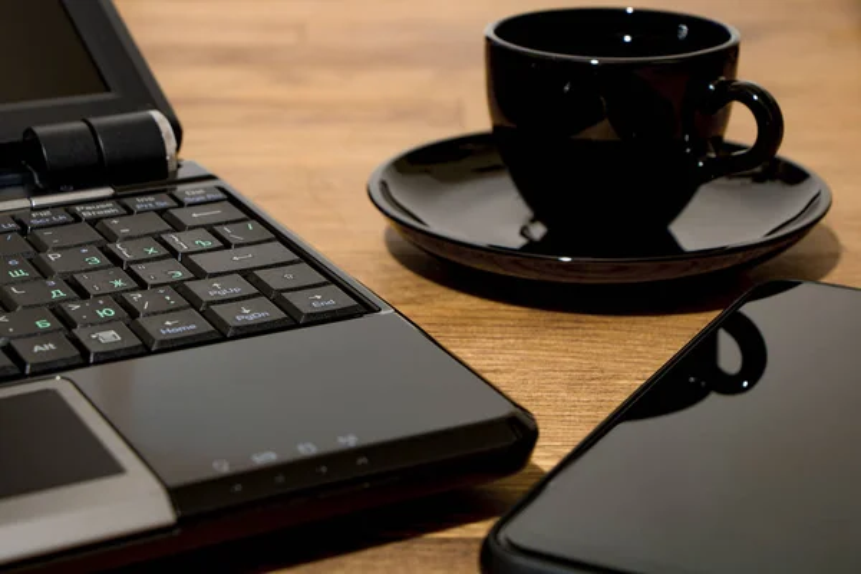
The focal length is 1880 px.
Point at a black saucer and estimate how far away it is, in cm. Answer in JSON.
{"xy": [520, 246], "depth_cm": 55.6}
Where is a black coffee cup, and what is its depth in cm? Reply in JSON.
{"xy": [617, 115], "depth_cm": 53.7}
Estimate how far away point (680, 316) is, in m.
0.532
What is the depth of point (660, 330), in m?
0.524
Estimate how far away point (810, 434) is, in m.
0.434
